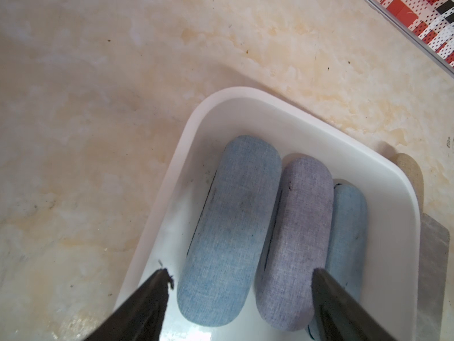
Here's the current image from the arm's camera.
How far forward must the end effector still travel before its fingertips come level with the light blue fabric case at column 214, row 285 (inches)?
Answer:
1.4
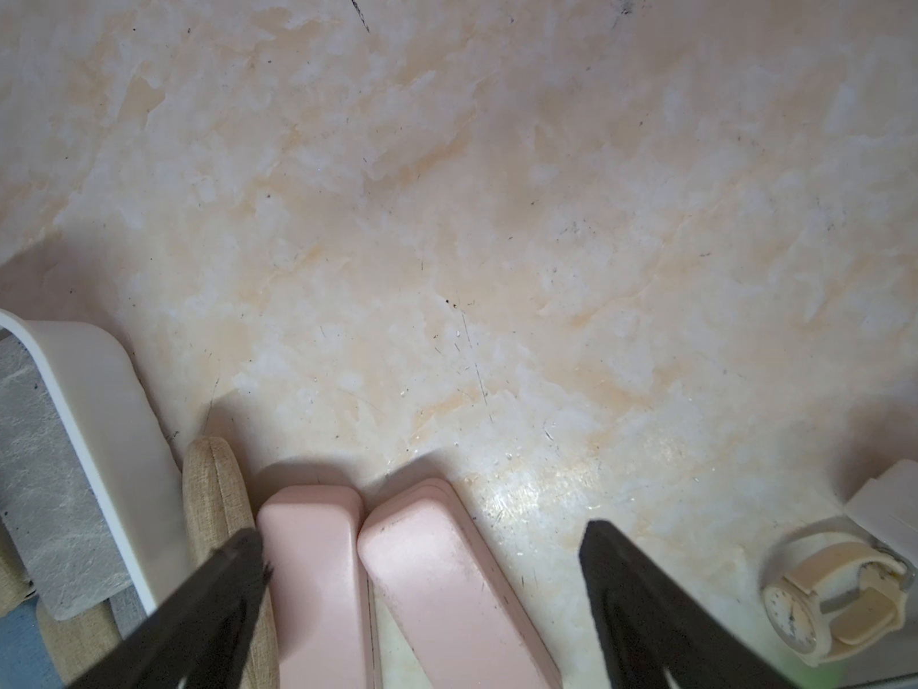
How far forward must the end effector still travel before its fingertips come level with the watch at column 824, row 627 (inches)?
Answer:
2.2
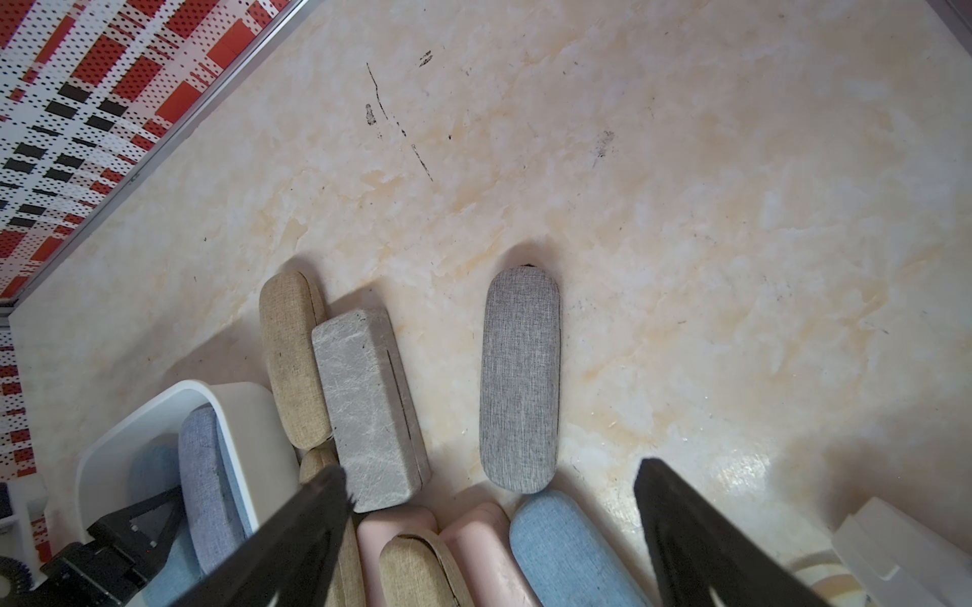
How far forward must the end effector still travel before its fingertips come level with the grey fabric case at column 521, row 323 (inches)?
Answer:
6.4
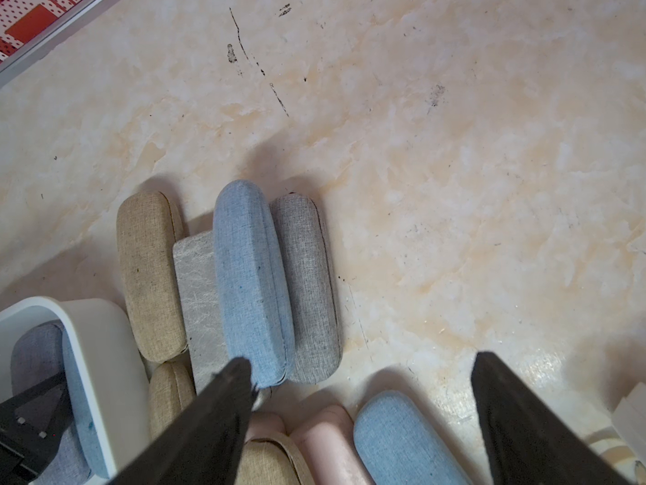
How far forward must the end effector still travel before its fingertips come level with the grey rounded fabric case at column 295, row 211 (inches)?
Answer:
7.5
